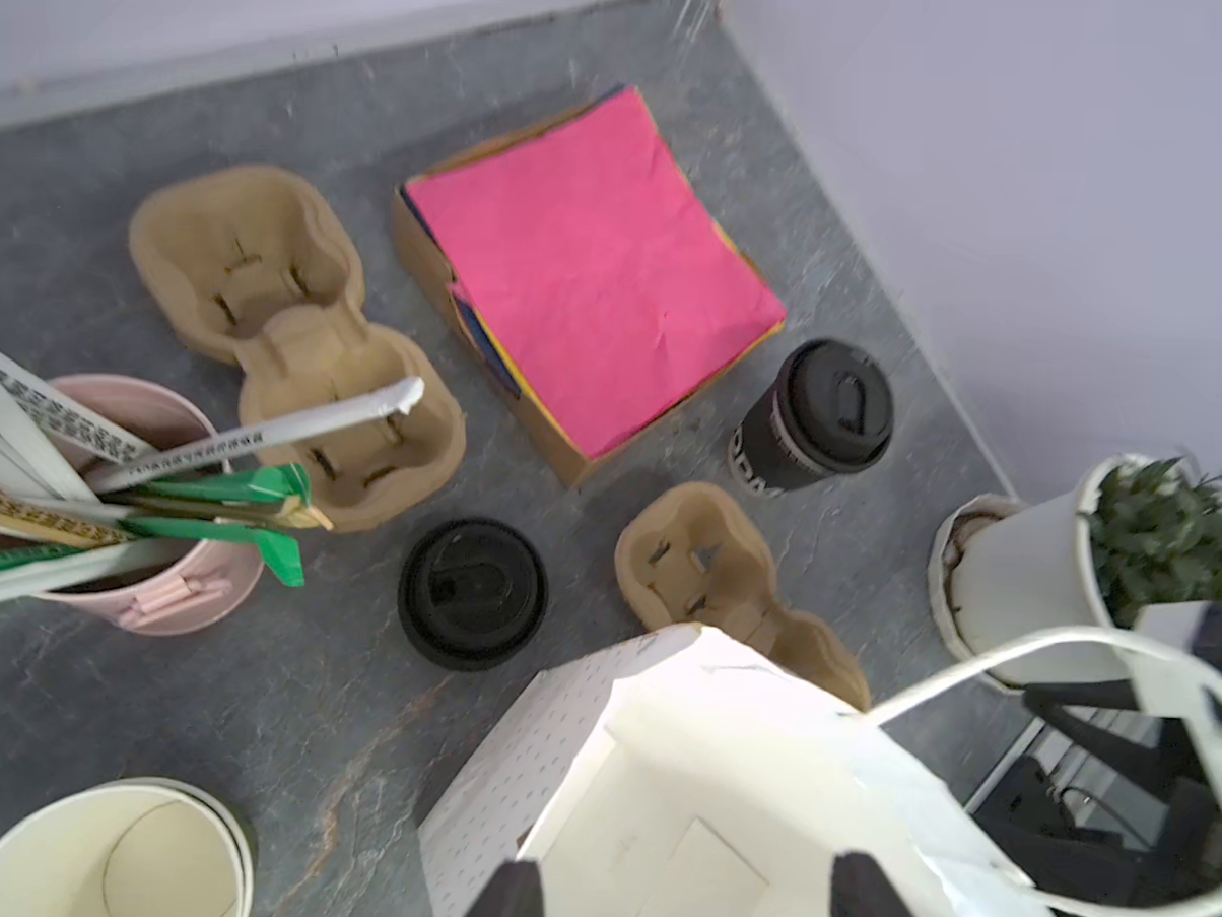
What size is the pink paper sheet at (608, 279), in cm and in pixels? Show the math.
True size: about 20.0 cm
Opposite edges: (518, 146), (686, 393)
Size in pixels = sqrt((686 - 518)^2 + (393 - 146)^2) = 299 px
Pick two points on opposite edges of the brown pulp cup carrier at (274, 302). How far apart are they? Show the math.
True size: about 21.5 cm
Opposite edges: (193, 178), (408, 508)
Size in pixels = sqrt((408 - 193)^2 + (508 - 178)^2) = 394 px
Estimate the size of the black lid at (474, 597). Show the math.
True size: about 8.7 cm
Opposite edges: (424, 536), (517, 650)
Size in pixels = sqrt((517 - 424)^2 + (650 - 536)^2) = 147 px
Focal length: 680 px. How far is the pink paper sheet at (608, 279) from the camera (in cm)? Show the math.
Depth = focal length * true size / size in pixels = 680 * 20.0 / 299 = 45.5 cm
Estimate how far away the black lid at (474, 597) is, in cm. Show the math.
Depth = focal length * true size / size in pixels = 680 * 8.7 / 147 = 40.2 cm
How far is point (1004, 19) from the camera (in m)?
0.512
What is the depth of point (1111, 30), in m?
0.470
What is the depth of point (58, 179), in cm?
41.6
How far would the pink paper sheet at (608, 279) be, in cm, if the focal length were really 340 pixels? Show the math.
Depth = focal length * true size / size in pixels = 340 * 20.0 / 299 = 22.7 cm
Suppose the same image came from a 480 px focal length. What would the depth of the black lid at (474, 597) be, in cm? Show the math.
Depth = focal length * true size / size in pixels = 480 * 8.7 / 147 = 28.4 cm
